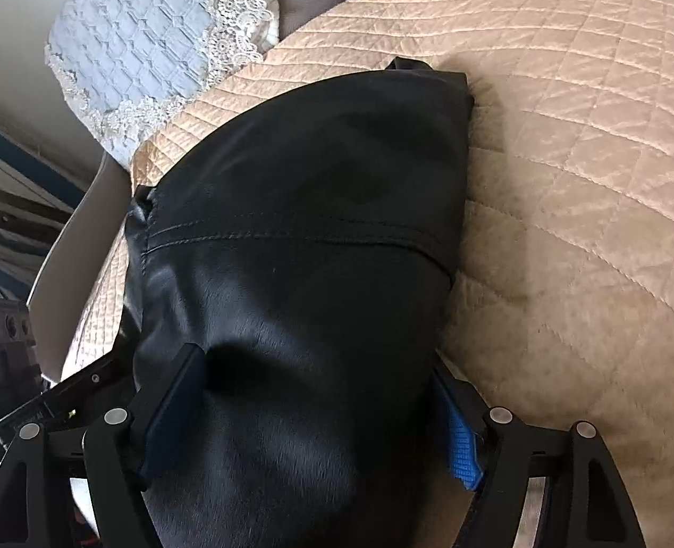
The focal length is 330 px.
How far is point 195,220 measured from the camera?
0.138 m

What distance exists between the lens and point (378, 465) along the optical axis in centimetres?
8.5

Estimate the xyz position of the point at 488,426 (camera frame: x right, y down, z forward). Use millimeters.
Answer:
(40, 40, 72)

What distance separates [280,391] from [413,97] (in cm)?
14.3

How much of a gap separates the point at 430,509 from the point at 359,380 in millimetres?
57

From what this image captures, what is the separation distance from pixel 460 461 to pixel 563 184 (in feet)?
0.360

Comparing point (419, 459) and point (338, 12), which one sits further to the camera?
point (338, 12)

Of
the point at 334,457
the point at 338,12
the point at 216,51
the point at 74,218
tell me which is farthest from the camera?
the point at 74,218

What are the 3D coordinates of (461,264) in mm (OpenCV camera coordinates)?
(52, -4, 129)

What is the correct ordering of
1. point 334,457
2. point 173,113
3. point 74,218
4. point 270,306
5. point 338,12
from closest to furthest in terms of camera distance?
point 334,457 → point 270,306 → point 338,12 → point 173,113 → point 74,218

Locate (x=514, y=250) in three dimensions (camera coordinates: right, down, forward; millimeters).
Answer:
(69, -8, 114)

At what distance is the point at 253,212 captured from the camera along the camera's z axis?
0.414 feet

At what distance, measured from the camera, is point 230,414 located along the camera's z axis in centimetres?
10.0

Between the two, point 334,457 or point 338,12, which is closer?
point 334,457

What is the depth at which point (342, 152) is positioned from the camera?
0.128 meters

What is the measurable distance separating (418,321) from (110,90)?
0.762m

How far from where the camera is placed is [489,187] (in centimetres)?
13.4

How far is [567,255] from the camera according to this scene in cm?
9.7

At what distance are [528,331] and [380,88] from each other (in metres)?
0.129

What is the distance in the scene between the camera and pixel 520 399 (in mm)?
89

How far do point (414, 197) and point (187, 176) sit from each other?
116 millimetres

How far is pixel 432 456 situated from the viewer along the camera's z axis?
97 millimetres
